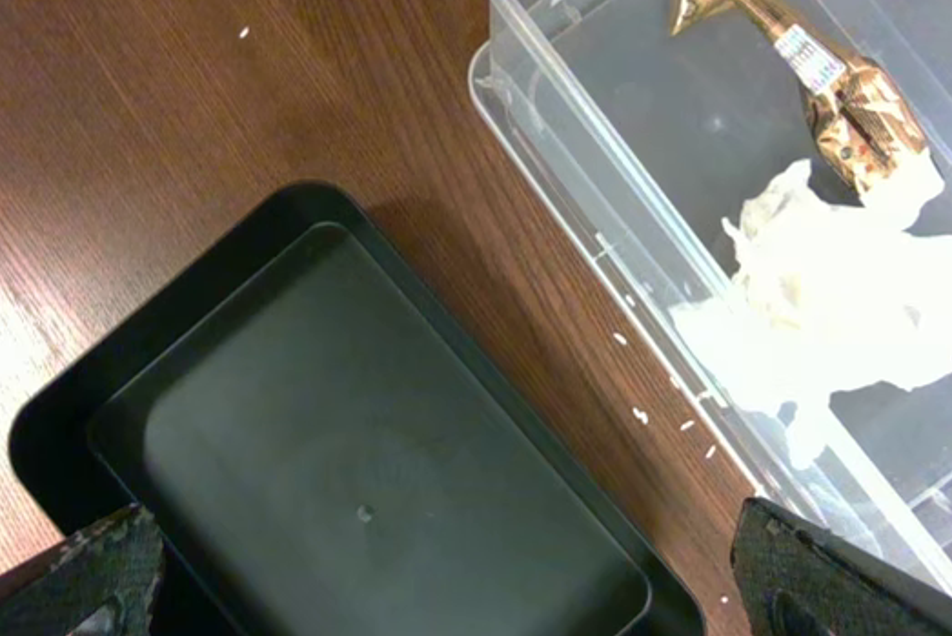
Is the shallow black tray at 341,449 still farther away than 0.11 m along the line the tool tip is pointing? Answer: Yes
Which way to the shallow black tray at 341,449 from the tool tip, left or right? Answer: left
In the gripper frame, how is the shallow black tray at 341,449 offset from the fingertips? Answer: 0.055 m to the left, 0.112 m down and 0.166 m forward
